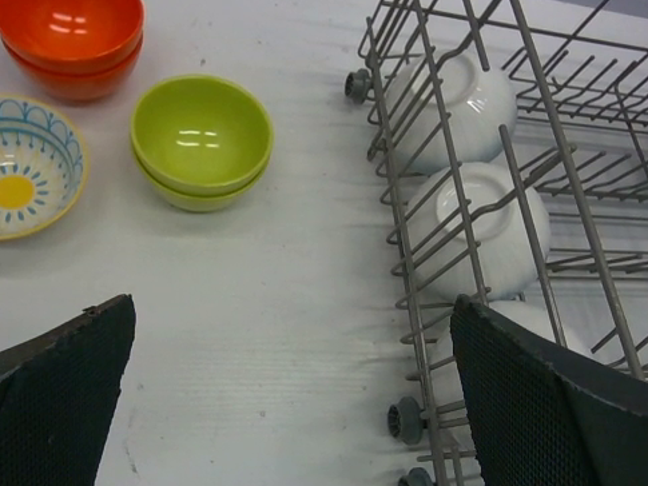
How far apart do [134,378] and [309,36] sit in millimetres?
407

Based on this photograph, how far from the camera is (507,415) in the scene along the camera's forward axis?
4.04 inches

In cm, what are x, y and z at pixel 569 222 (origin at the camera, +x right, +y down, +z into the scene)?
(26.7, -2.2, 56.7)

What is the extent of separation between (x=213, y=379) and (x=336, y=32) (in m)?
0.413

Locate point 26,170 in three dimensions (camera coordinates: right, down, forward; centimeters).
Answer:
(-23.6, -5.8, 40.5)

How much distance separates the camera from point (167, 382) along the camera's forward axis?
0.384 metres

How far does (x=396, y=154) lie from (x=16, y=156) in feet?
1.029

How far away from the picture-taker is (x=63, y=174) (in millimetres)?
402

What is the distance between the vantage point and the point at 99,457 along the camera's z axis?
0.118 metres

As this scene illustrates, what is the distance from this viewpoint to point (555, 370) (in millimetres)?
87

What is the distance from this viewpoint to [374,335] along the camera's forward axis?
0.447 metres

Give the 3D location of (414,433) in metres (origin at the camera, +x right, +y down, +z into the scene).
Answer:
(0.067, 0.141, 0.385)

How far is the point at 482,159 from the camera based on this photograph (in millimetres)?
451

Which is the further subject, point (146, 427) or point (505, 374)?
point (146, 427)

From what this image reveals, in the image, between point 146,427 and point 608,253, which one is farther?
point 608,253

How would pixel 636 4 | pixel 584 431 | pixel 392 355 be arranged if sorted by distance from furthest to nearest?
pixel 636 4 → pixel 392 355 → pixel 584 431

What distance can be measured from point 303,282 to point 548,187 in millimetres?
303

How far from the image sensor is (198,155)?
450mm

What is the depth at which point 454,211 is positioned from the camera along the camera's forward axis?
1.204ft

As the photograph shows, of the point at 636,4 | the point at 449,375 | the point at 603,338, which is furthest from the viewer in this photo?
the point at 636,4

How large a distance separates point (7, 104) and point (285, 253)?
0.244 m

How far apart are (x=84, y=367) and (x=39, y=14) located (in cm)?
43.5

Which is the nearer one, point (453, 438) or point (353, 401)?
point (453, 438)
